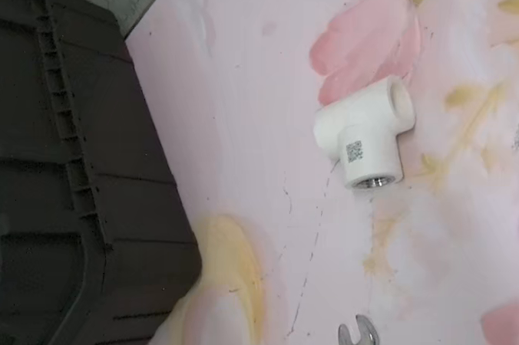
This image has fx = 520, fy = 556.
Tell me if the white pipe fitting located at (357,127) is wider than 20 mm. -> yes
